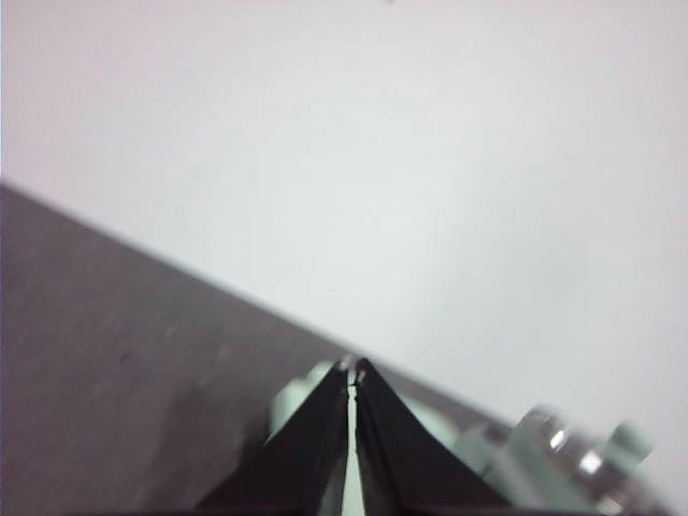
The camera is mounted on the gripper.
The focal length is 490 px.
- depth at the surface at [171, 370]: 0.475 metres
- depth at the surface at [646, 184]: 0.826 metres
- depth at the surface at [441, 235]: 0.791 metres
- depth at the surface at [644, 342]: 0.922 metres
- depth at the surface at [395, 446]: 0.080 metres
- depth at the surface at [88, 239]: 0.641 metres
